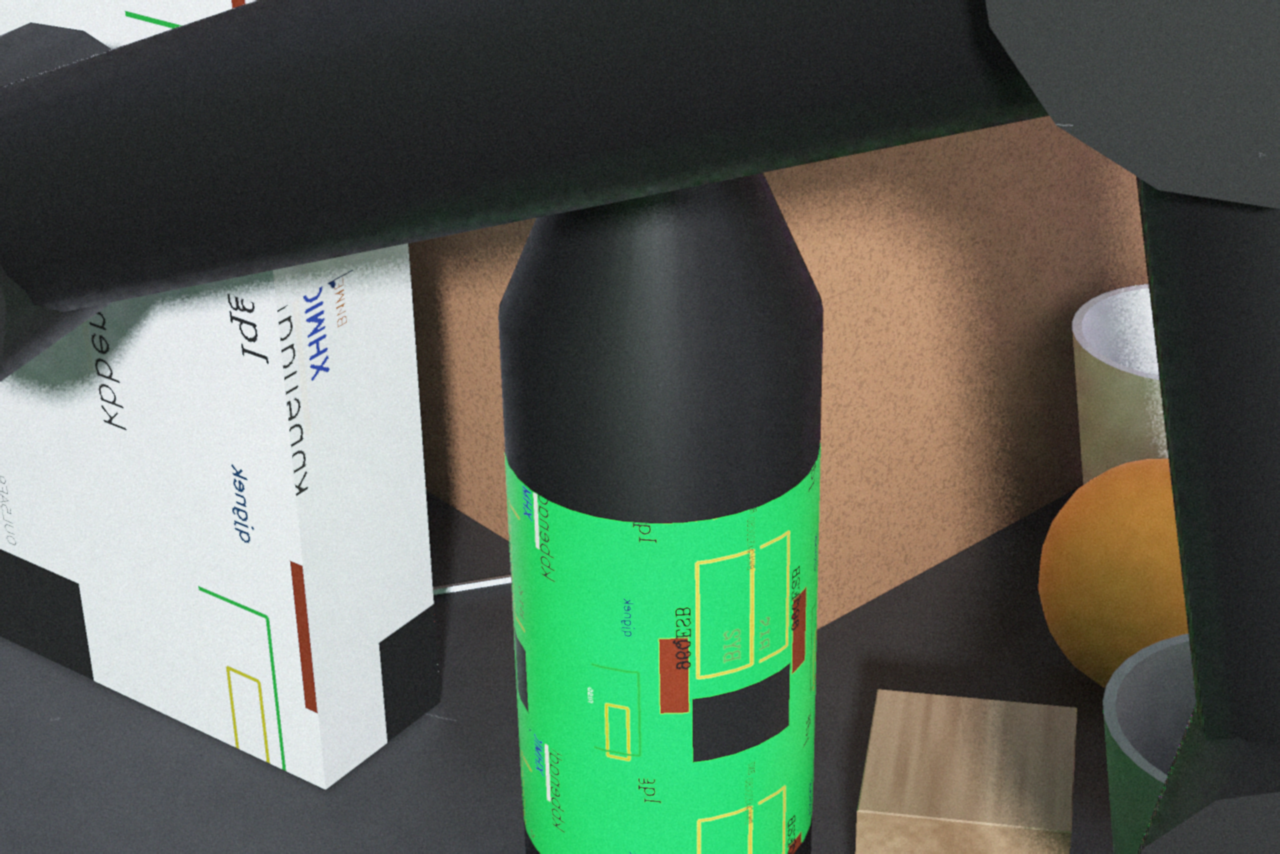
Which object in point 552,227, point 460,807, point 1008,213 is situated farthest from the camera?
point 1008,213

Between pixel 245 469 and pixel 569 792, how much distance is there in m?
0.14

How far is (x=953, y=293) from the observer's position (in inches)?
29.67

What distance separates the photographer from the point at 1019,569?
2.619 ft

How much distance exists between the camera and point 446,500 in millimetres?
842

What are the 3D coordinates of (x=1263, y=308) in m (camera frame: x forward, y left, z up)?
(0.315, -0.082, 0.016)

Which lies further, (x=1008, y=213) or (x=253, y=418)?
(x=1008, y=213)

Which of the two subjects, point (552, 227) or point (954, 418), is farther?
point (954, 418)

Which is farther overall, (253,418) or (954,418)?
(954,418)

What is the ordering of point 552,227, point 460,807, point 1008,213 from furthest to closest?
1. point 1008,213
2. point 460,807
3. point 552,227

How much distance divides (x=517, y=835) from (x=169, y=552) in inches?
5.16

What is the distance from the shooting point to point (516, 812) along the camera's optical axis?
2.263 ft

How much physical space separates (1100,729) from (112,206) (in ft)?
1.22

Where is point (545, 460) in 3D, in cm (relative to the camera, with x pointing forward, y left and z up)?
(54.6, 2.2, -0.8)

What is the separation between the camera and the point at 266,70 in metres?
0.43

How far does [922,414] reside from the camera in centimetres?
76.6

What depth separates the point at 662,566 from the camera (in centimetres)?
54.6

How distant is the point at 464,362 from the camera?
2.632 ft

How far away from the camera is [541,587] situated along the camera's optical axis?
1.856 feet

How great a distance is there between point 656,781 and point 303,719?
153 millimetres

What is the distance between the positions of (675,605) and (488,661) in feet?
0.71

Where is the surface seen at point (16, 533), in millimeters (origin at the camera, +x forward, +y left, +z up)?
(741, 194, -33)
